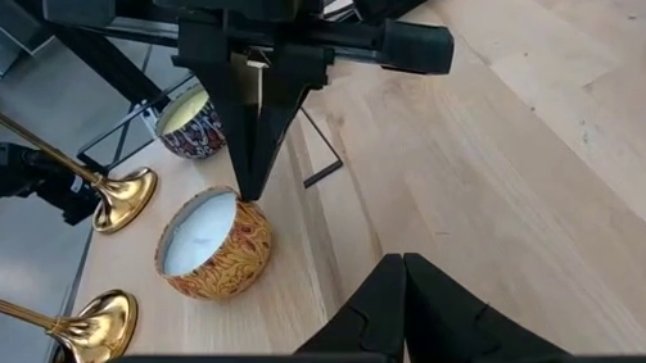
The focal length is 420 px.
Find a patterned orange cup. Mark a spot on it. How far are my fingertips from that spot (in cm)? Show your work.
Where the fingertips would meet: at (400, 268), depth ≈ 10.9 cm
Patterned orange cup: at (213, 243), depth ≈ 21.2 cm
Ahead = object depth - fingertip depth = 21.2 - 10.9 = 10.3 cm
Right of the fingertips ≈ -8.6 cm
Down from the fingertips ≈ 0.5 cm
Total distance = sqrt(ahead^2 + right^2 + down^2) = sqrt(10.3^2 + (-8.6)^2 + 0.5^2) = 13.4 cm
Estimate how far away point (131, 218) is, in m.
0.34
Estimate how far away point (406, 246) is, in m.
0.38
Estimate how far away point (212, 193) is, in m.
0.24
